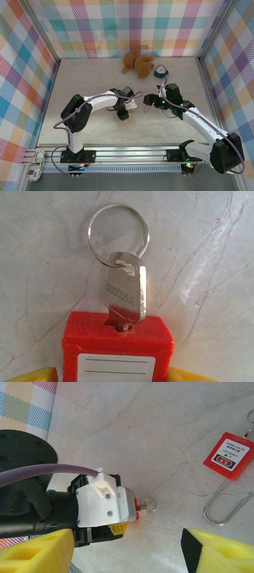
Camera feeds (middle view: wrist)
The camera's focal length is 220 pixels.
Q1. Looking through the wrist camera, do I go up or down to face the key at x=124, y=294 head-on? Reply in plain English.
A1. For the jaws to point directly at the key at x=124, y=294, the camera frame direction is up.

Q2. For the TCP to reach the red padlock at x=115, y=349, what translation is needed in the TCP frame? Report lengths in inches. Reply in plain English.
A2. In gripper coordinates, the offset from the fingertips to the red padlock at x=115, y=349 is 0.1 in to the right, 1.1 in up and 0.6 in back.

Q3. How much lateral travel brings the tool tip in line with the key at x=124, y=294? Report lengths in inches. Reply in plain English.
A3. For the fingers to line up with the key at x=124, y=294, the hand should shift 0.2 in to the right.

